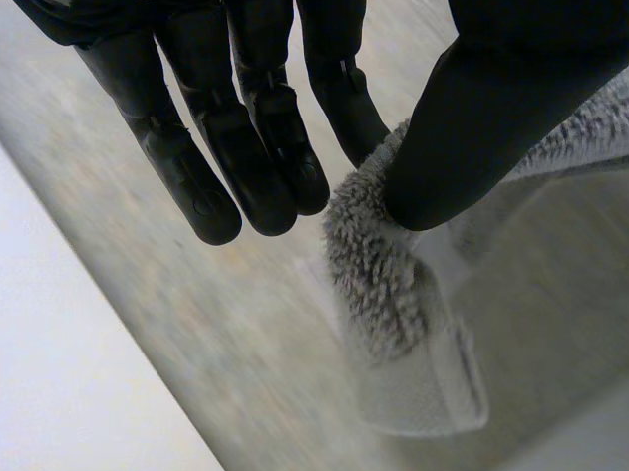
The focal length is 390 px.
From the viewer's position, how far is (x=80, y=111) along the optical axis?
55.4 cm

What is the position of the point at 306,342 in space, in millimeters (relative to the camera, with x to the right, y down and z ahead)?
(-10, 137, 500)

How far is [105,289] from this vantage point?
53.4 centimetres

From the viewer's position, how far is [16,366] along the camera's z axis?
51.9 centimetres

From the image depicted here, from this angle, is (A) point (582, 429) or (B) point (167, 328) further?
(B) point (167, 328)

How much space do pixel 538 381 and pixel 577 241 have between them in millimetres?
177

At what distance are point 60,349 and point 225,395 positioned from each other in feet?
0.757

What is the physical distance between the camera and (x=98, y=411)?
0.507 metres

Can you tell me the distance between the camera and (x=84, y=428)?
50.7 centimetres

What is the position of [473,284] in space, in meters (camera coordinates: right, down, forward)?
(0.197, 0.060, 0.479)

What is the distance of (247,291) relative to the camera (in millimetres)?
512

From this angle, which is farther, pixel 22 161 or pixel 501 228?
pixel 22 161

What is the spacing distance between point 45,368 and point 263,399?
0.296m

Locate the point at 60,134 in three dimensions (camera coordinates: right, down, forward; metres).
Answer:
(-0.361, -0.143, 0.555)

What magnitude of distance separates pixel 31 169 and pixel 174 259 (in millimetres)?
252

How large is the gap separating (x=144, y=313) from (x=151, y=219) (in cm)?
12.7

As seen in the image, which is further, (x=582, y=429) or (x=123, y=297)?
(x=123, y=297)

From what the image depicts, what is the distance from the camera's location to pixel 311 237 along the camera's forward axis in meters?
0.506

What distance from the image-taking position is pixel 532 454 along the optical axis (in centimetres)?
44.5

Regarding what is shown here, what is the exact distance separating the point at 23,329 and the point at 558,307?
2.265ft

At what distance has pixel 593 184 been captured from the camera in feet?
1.548
